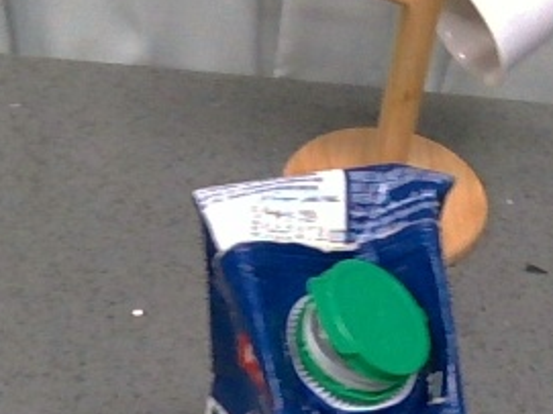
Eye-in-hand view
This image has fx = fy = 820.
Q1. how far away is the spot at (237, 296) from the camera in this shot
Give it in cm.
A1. 19.0cm.

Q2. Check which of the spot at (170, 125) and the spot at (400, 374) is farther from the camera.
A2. The spot at (170, 125).

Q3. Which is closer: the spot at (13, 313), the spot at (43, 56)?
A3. The spot at (13, 313).

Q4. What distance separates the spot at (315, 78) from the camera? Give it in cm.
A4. 63.2cm.

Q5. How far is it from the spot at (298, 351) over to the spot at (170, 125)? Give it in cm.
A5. 41.1cm.

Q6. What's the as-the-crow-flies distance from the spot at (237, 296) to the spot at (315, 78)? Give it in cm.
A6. 45.9cm.

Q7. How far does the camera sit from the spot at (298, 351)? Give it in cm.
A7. 18.3cm.

